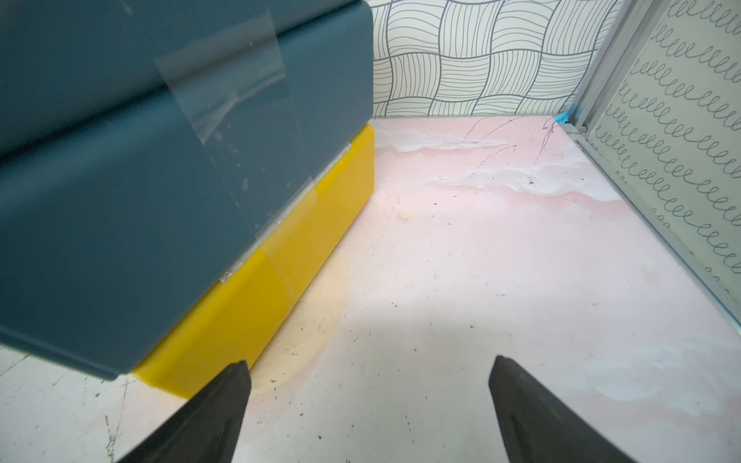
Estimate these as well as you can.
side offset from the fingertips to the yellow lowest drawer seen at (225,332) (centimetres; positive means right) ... -8
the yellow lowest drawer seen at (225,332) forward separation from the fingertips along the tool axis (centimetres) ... 4
